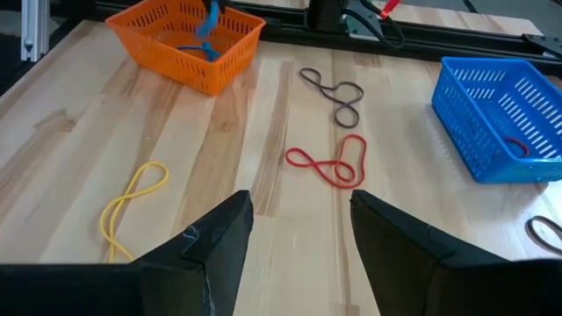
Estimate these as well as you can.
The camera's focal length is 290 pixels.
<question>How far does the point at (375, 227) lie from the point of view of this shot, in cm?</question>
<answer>8.6 cm</answer>
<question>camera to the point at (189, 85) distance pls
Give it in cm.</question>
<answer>34.0 cm</answer>
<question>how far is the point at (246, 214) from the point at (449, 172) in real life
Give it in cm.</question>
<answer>27.7 cm</answer>
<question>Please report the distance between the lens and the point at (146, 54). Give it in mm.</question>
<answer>334 mm</answer>
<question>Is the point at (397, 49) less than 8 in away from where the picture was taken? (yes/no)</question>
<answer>no</answer>
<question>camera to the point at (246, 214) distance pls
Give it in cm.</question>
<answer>9.3 cm</answer>
